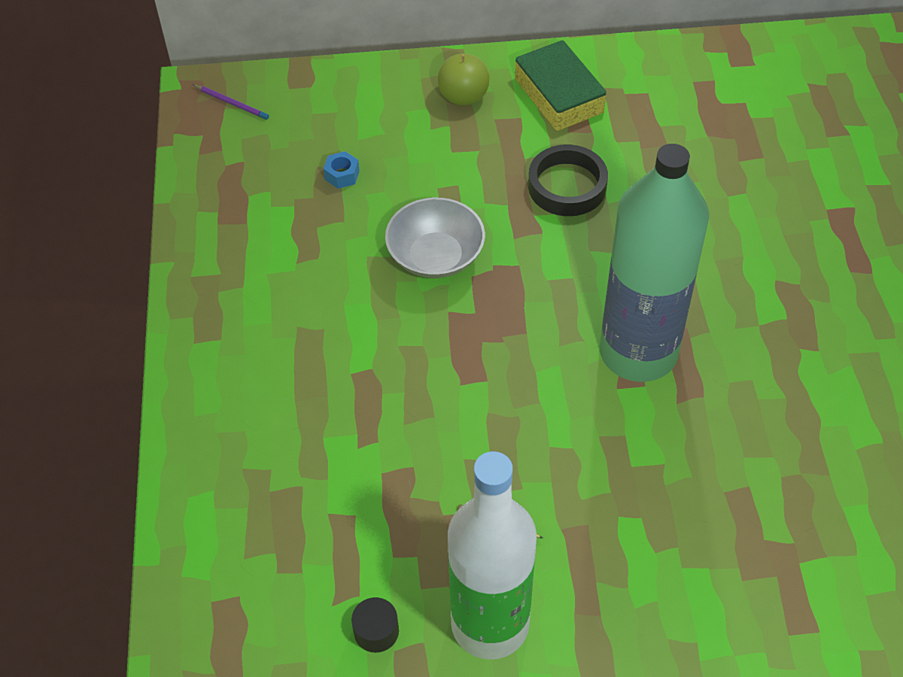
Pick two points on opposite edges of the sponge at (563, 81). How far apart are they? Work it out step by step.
Real span ≈ 8.0 cm
Edges: (535, 104), (584, 65)
Span in pixels = sqrt((584 - 535)^2 + (104 - 65)^2) = 63 px
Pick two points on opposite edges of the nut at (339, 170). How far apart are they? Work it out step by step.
Real span ≈ 4.3 cm
Edges: (324, 174), (358, 165)
Span in pixels = sqrt((358 - 324)^2 + (174 - 165)^2) = 35 px
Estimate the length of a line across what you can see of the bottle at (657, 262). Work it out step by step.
Real span ≈ 8.5 cm
Edges: (612, 253), (697, 271)
Span in pixels = sqrt((697 - 612)^2 + (271 - 253)^2) = 87 px
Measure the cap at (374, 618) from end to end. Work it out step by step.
Real span ≈ 5.1 cm
Edges: (370, 598), (381, 651)
Span in pixels = sqrt((381 - 370)^2 + (651 - 598)^2) = 54 px
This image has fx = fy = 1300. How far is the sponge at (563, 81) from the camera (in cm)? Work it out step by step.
Distance = focal length * real span / span in pixels = 1300 * 8.0 / 63 = 165.1 cm
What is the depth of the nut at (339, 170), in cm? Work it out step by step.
Distance = focal length * real span / span in pixels = 1300 * 4.3 / 35 = 159.7 cm
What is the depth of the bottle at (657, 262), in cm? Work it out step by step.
Distance = focal length * real span / span in pixels = 1300 * 8.5 / 87 = 127.0 cm
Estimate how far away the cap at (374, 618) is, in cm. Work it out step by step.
Distance = focal length * real span / span in pixels = 1300 * 5.1 / 54 = 122.8 cm
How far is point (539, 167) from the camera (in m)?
1.582
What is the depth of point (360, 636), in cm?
122.3
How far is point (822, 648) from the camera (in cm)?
124.0
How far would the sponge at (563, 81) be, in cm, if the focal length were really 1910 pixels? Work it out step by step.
Distance = focal length * real span / span in pixels = 1910 * 8.0 / 63 = 242.5 cm
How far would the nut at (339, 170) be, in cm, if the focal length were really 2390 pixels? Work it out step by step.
Distance = focal length * real span / span in pixels = 2390 * 4.3 / 35 = 293.6 cm
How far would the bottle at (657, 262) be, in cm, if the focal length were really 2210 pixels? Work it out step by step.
Distance = focal length * real span / span in pixels = 2210 * 8.5 / 87 = 215.9 cm
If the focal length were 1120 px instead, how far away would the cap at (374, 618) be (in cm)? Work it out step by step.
Distance = focal length * real span / span in pixels = 1120 * 5.1 / 54 = 105.8 cm
